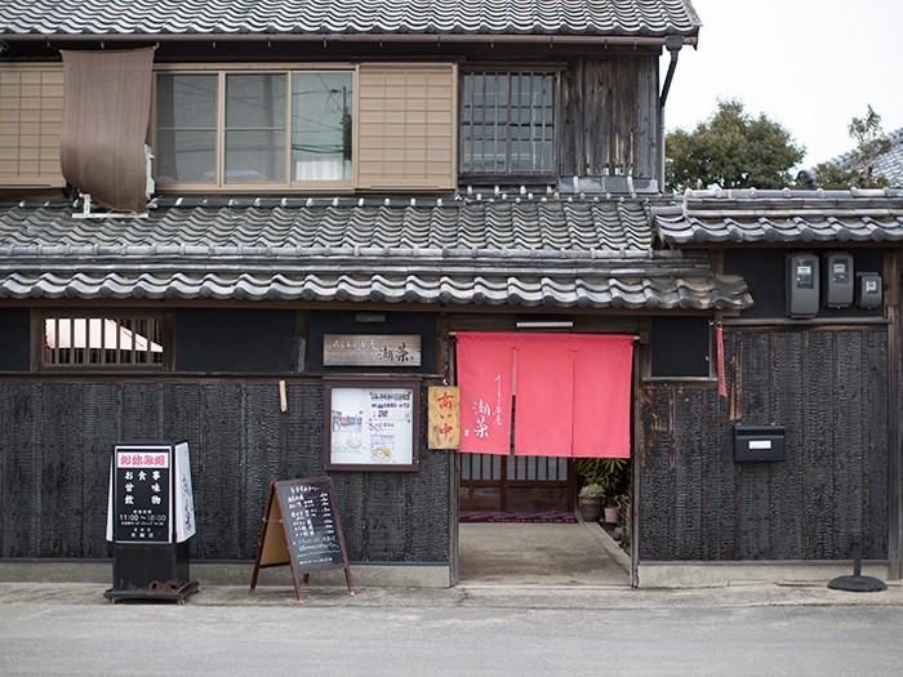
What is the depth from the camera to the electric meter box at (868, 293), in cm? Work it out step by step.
Edge pixels: (869, 272), (869, 309)
Physical size parallel to the image plane ≈ 39.2 cm
Size in the image = 309 - 272 = 37 px
Focal length ≈ 1100 px
Distance = focal length × physical size / size in the image = 1100 × 39.2 / 37 = 1165.4 cm
